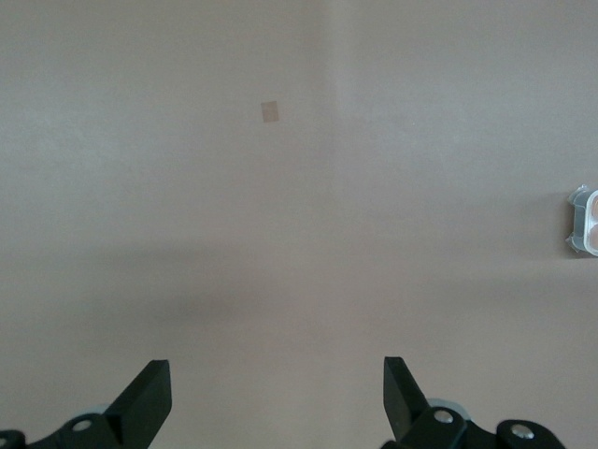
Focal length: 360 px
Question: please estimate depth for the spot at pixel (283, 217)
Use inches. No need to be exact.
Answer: 22 inches

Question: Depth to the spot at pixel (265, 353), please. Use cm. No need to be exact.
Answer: 60 centimeters

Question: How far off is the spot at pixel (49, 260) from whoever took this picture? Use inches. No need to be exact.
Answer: 23 inches

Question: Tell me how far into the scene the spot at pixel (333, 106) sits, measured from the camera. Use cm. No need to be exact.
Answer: 55 centimeters

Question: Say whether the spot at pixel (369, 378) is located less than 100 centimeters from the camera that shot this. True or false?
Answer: true

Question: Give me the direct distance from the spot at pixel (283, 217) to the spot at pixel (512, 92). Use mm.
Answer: 400 millimeters

